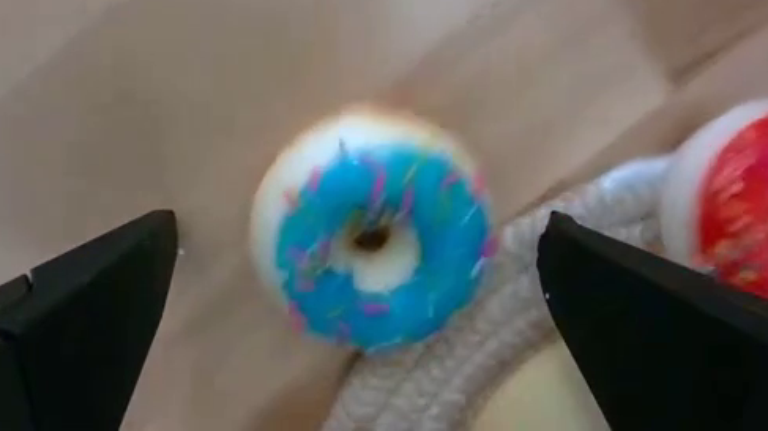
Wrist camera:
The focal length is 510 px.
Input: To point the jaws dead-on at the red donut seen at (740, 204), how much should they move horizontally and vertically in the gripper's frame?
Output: 2.7 inches right, 0.5 inches up
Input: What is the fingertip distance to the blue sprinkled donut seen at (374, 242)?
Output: ~0.1 inches
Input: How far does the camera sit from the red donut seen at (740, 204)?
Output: ~3.8 inches
